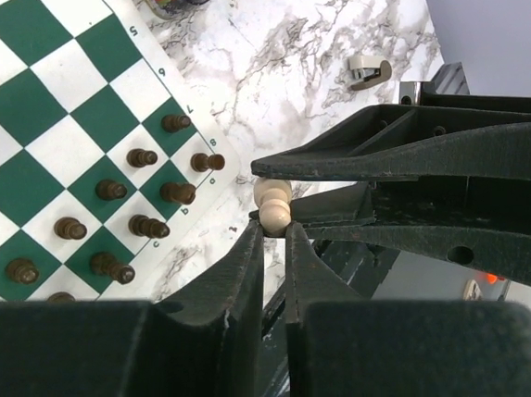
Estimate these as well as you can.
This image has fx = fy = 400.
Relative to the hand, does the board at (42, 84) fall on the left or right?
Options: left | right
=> left
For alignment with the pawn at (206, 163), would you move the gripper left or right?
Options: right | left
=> left
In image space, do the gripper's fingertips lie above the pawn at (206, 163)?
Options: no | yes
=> no
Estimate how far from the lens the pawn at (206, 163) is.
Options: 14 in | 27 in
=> 14 in
